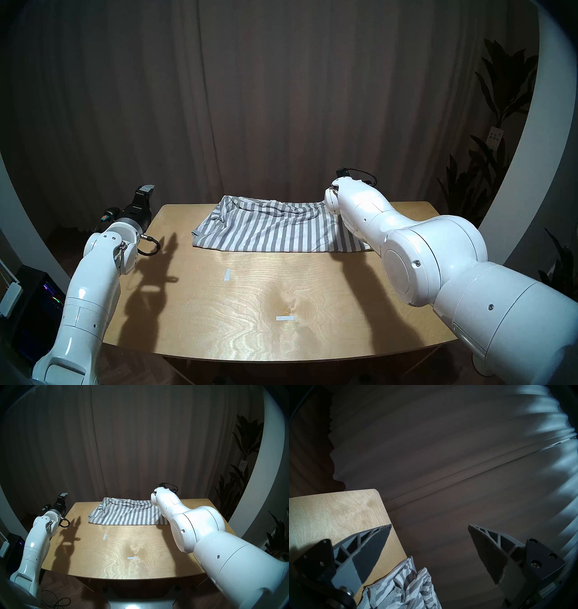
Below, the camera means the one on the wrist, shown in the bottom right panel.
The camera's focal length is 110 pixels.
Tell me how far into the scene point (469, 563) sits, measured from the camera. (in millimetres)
~879 millimetres
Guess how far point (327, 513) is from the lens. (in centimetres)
~16.8 centimetres
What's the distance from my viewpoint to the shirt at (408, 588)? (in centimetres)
~25.7 centimetres
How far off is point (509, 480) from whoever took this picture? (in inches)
~31.0 inches
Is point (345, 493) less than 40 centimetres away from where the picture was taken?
Yes
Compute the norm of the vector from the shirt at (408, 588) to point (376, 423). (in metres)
~1.151 metres
